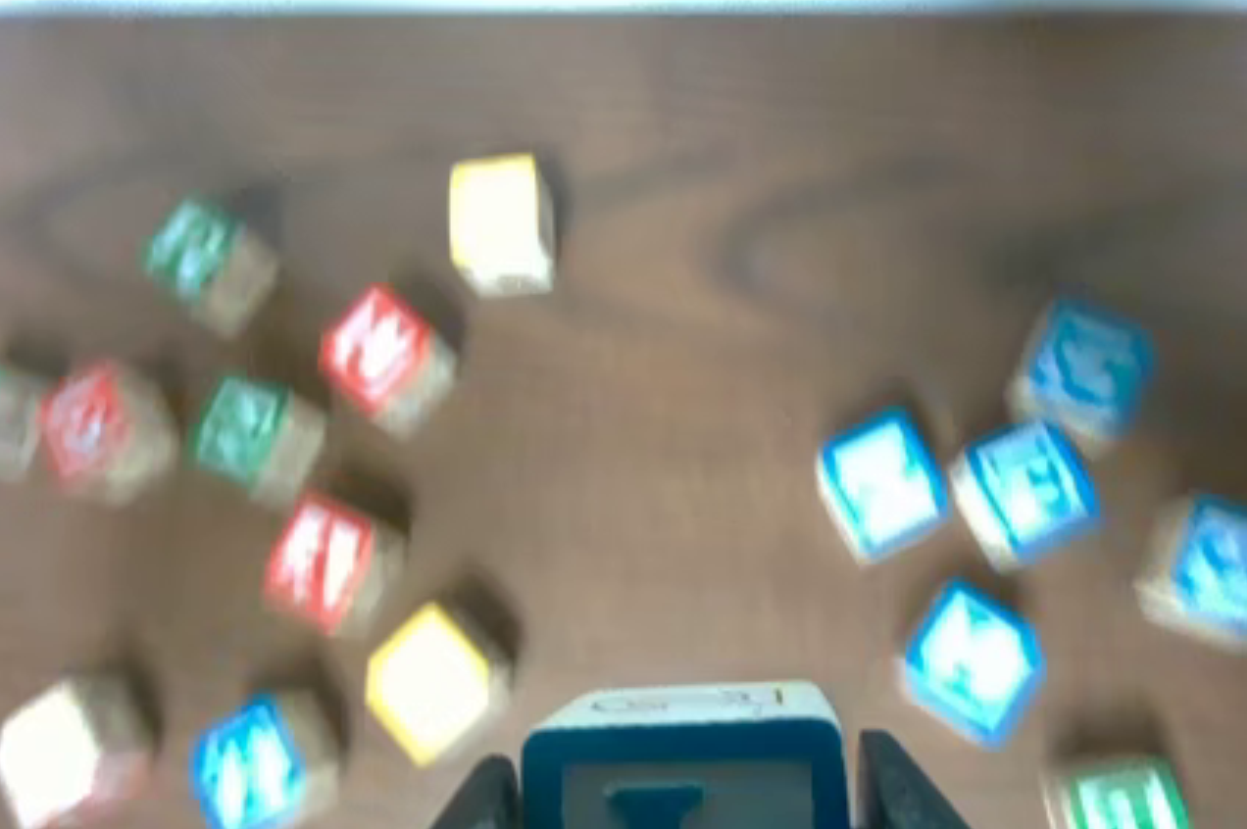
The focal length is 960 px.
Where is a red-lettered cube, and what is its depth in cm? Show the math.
Position in the image: (333, 568)
Opposite edges: (281, 541), (384, 593)
Span in the image = sqrt((384 - 281)^2 + (593 - 541)^2) = 115 px
Actual span: about 3.7 cm
Depth = focal length * actual span / span in the image = 960 * 3.7 / 115 = 30.9 cm
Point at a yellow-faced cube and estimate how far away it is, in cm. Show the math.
Position in the image: (439, 668)
Opposite edges: (389, 727), (480, 636)
Span in the image = sqrt((480 - 389)^2 + (727 - 636)^2) = 129 px
Actual span: about 3.9 cm
Depth = focal length * actual span / span in the image = 960 * 3.9 / 129 = 29.0 cm
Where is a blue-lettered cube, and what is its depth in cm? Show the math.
Position in the image: (877, 471)
Opposite edges: (853, 429), (910, 542)
Span in the image = sqrt((910 - 853)^2 + (542 - 429)^2) = 127 px
Actual span: about 3.9 cm
Depth = focal length * actual span / span in the image = 960 * 3.9 / 127 = 29.5 cm
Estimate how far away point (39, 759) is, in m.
0.308
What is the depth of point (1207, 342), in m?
0.320
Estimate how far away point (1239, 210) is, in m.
0.328
